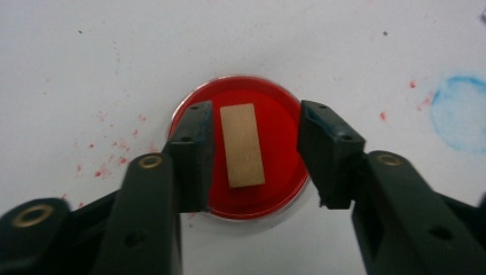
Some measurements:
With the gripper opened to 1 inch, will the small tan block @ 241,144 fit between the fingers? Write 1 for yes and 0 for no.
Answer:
1
